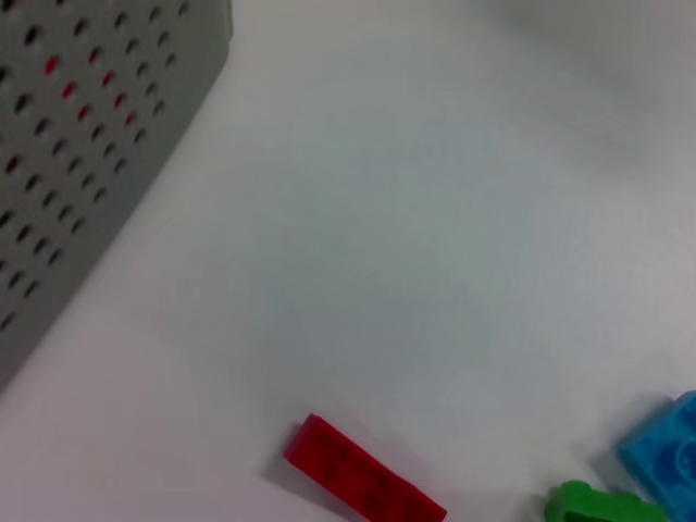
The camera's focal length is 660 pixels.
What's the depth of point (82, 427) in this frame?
The camera is 204 mm from point (82, 427).

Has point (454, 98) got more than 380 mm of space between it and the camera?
No

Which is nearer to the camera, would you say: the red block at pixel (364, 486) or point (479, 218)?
The red block at pixel (364, 486), I think.

